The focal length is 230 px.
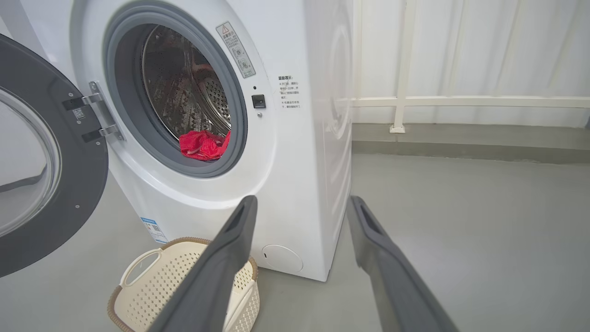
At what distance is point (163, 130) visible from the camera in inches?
24.21

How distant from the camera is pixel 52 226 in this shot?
1.585 ft

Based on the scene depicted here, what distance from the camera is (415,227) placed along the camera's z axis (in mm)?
755

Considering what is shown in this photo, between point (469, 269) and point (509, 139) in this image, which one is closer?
point (469, 269)

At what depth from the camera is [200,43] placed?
36.6cm

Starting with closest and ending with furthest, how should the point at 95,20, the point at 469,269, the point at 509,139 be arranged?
1. the point at 95,20
2. the point at 469,269
3. the point at 509,139

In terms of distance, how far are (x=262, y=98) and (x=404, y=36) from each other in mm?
1043

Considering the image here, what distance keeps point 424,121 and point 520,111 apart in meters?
0.444

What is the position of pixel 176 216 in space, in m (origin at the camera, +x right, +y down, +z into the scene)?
(-0.348, 0.091, 0.664)

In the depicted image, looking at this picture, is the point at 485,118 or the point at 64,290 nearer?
the point at 64,290

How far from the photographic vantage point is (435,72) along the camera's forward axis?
3.595 ft

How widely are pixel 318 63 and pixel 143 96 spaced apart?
18.74 inches

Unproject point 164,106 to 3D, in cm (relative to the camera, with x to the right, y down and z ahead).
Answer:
(-37.6, -22.9, 64.4)

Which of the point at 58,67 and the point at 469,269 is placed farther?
the point at 469,269

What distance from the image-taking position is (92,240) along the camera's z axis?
882mm

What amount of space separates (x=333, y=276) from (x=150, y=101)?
2.259 ft

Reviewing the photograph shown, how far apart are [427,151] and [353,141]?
367mm

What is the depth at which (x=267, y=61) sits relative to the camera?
333mm

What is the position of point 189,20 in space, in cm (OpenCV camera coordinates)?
(-17.1, -26.9, 35.7)

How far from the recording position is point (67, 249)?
848mm

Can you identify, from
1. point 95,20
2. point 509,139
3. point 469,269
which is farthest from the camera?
point 509,139

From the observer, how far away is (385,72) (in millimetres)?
1163

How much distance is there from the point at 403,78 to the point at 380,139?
317 mm
